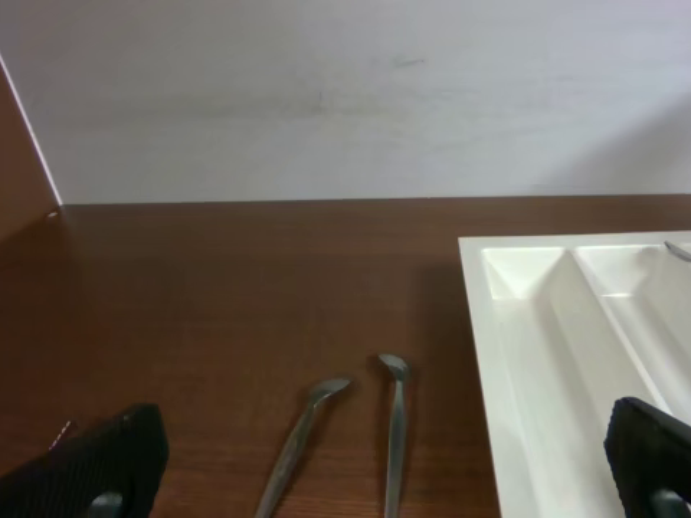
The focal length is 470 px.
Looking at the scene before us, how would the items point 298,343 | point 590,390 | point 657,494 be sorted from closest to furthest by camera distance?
point 657,494 < point 590,390 < point 298,343

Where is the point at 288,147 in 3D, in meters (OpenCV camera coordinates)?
(-0.073, -0.147, 0.625)

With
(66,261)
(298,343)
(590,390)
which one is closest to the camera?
(590,390)

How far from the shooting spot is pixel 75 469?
0.074m

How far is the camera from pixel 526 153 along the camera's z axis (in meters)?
0.572

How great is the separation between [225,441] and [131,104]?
49.7 cm

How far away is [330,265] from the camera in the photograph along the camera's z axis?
0.494 m

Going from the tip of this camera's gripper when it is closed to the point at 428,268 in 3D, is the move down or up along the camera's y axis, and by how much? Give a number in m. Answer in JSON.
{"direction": "up", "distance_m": 0.024}

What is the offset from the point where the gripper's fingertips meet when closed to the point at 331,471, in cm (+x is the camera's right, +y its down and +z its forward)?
(-1.6, 9.3, 18.6)

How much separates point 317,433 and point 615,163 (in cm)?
49.6

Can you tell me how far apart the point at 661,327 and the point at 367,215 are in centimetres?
35.2

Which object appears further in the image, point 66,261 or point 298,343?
point 66,261

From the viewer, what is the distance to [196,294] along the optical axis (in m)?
0.474

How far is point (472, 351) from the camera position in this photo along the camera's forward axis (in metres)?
0.352

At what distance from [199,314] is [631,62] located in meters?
0.538

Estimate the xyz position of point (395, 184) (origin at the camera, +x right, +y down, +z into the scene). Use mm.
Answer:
(68, -99, 624)

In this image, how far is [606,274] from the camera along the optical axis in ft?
1.237

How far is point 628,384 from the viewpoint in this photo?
0.268 m

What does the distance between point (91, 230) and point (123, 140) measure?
131 mm

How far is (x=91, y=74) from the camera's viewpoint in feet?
2.053

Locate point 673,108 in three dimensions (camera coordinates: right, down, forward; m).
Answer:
(0.388, -0.179, 0.515)

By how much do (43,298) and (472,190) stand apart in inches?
19.74

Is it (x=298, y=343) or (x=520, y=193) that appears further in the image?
(x=520, y=193)

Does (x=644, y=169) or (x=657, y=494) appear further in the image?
(x=644, y=169)

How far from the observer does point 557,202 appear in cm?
57.0

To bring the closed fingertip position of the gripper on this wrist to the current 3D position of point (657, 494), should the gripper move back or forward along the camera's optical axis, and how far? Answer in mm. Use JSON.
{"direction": "back", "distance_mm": 18}

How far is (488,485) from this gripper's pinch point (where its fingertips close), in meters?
0.201
